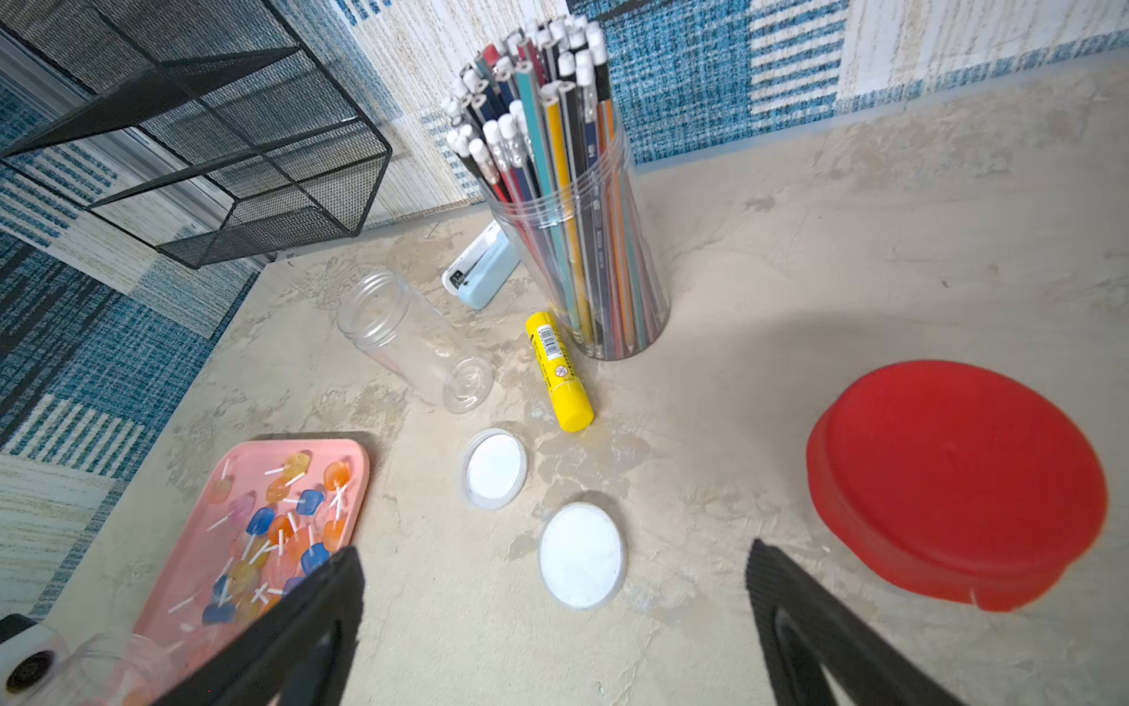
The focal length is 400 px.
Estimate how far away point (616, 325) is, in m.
0.280
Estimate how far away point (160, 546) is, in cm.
41.9
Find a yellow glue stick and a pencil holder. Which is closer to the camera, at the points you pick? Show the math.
Yellow glue stick: at (566, 390), depth ~ 28.7 cm
Pencil holder: at (574, 231), depth ~ 21.4 cm
Compare the depths: 21.4 < 28.7
Closer to the camera: pencil holder
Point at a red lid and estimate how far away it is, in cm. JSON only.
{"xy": [958, 481], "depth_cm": 12.3}
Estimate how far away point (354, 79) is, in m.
0.429
